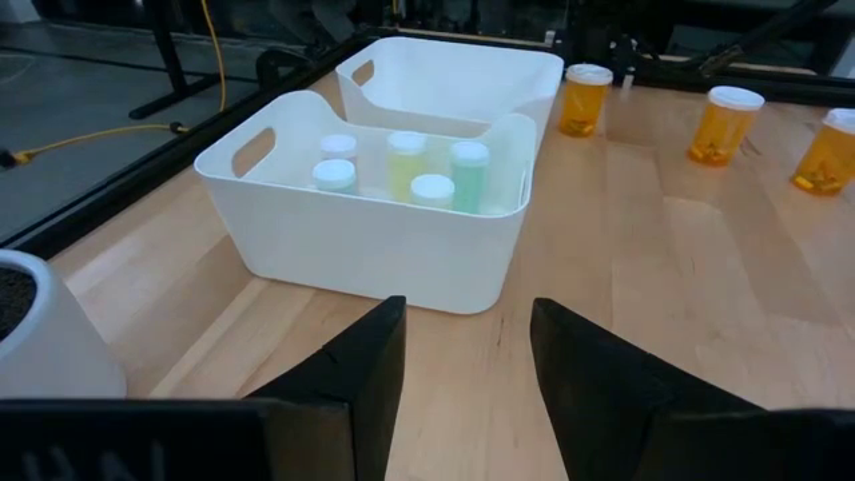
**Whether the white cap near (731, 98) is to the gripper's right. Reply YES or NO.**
YES

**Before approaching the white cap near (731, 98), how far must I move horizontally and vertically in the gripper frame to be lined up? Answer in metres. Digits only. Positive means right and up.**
0.267, 0.047

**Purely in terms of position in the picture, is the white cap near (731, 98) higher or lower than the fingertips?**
higher

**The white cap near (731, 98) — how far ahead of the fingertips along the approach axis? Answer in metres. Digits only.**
0.325

